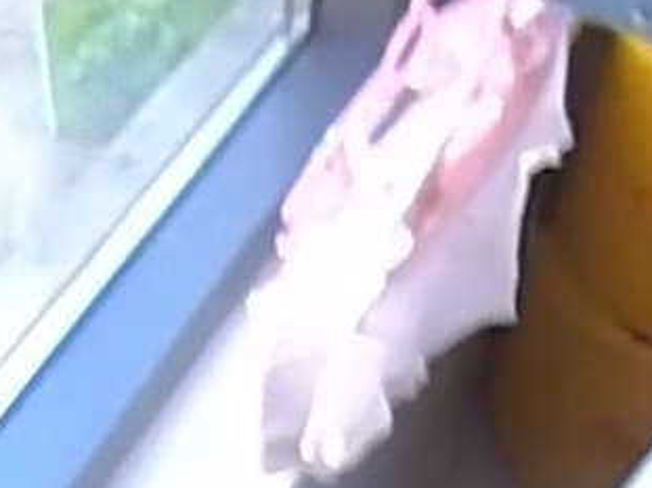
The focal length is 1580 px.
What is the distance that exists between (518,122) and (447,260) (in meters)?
0.09

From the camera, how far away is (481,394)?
171.4 cm

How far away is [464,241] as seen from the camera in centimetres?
91.9

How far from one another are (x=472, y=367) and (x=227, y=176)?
65.9cm

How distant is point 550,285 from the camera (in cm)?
164.9

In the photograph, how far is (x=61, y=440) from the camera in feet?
3.18

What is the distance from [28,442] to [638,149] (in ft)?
2.47

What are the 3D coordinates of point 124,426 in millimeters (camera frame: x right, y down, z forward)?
(-128, 116, 994)

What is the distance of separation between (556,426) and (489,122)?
80.6 cm

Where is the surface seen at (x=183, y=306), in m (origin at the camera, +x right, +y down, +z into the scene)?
(-0.095, 0.042, 1.047)

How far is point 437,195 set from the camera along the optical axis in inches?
33.22

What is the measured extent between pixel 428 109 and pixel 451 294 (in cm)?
14.1

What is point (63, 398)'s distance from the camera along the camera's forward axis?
0.99 meters

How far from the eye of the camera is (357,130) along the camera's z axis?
0.83 m

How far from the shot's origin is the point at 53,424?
3.200ft

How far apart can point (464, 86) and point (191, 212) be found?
30.9 centimetres

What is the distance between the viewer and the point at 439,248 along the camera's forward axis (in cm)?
86.7

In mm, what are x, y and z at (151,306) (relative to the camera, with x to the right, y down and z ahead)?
(-116, 42, 1044)
